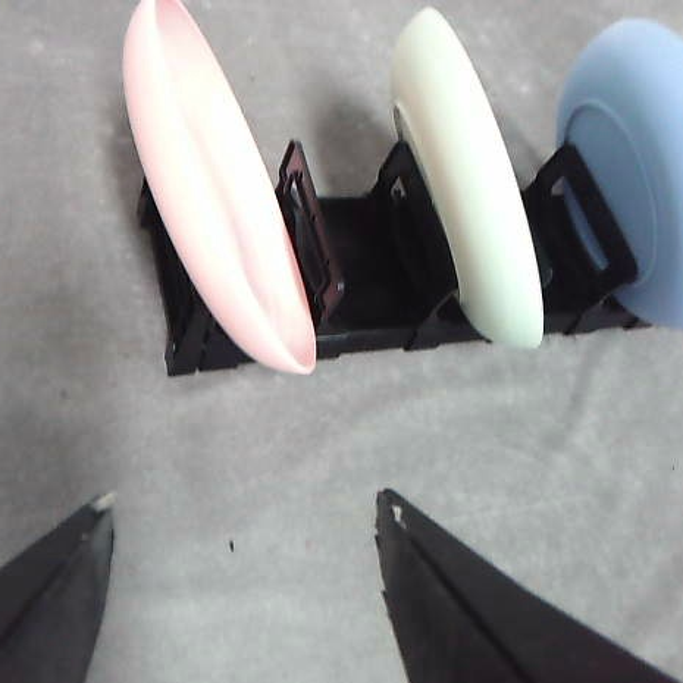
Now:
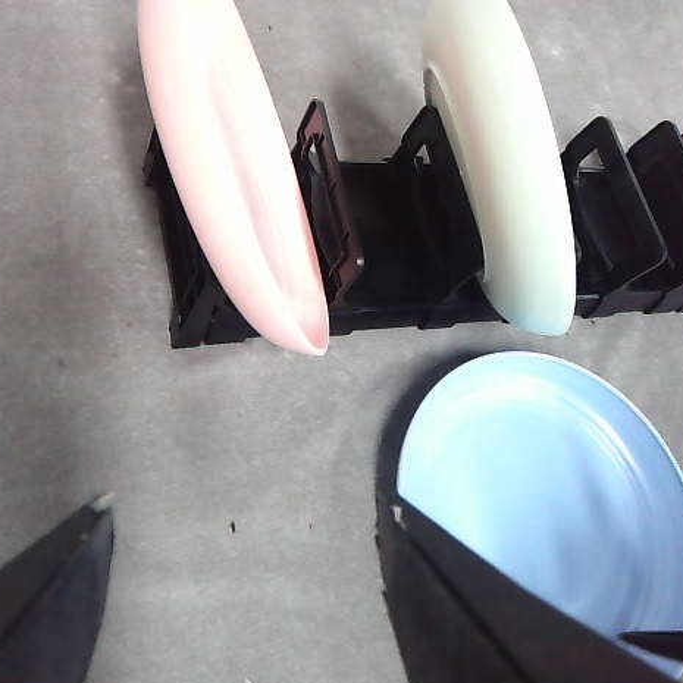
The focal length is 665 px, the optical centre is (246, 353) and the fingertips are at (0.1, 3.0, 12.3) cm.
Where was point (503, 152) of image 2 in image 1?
[464, 178]
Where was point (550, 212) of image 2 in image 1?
[512, 233]
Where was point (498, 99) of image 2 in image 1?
[456, 130]
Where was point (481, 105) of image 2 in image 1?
[441, 136]
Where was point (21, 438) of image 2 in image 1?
[26, 466]
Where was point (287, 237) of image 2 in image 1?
[270, 265]
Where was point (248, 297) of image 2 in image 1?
[236, 321]
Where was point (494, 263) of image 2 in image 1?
[467, 282]
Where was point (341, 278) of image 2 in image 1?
[325, 302]
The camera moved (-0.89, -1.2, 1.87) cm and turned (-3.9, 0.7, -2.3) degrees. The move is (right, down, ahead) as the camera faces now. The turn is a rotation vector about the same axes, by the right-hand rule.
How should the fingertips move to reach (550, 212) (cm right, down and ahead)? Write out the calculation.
Same point in image 1: (512, 233)
Lens distortion: small
Corrected for the turn = (512, 233) rotated by (3.9, -0.7, 2.3) degrees = (512, 197)
Disparity in x = 512 - 550 = -38 px
Pixels from centre = 512 - 246 = 266 px
Depth = (focal length × move right - pixels from centre × move ahead) / disparity = (665 × (-0.89) - 266 × 1.87) / (-38) = (-591.85 - 497.42) / (-38) = -1089.27 / (-38) = 28.7 cm
Right of the camera = (x - centre x) × depth / focal length = (550 - 246) × 28.7 / 665 = 13.1 cm
Down from the camera = (y - centre y) × depth / focal length = (212 - 353) × 28.7 / 665 = -6.1 cm
From the fingertips = (right, down, depth) - fingertips = (13.1, -6.1, 28.7) - (0.1, 3.0, 12.3) = (13.0, -9.1, 16.4) cm
Between the fingers? no
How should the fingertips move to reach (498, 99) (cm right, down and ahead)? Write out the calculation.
Same point in image 1: (456, 130)
Lens distortion: small
Corrected for the turn = (456, 130) rotated by (3.9, -0.7, 2.3) degrees = (462, 88)
Disparity in x = 462 - 498 = -36 px
Pixels from centre = 462 - 246 = 216 px
Depth = (focal length × move right - pixels from centre × move ahead) / disparity = (665 × (-0.89) - 216 × 1.87) / (-36) = (-591.85 - 403.92) / (-36) = -995.77 / (-36) = 27.7 cm
Right of the camera = (x - centre x) × depth / focal length = (498 - 246) × 27.7 / 665 = 10.5 cm
Down from the camera = (y - centre y) × depth / focal length = (99 - 353) × 27.7 / 665 = -10.6 cm
From the fingertips = (right, down, depth) - fingertips = (10.5, -10.6, 27.7) - (0.1, 3.0, 12.3) = (10.4, -13.6, 15.4) cm
Between the fingers? no
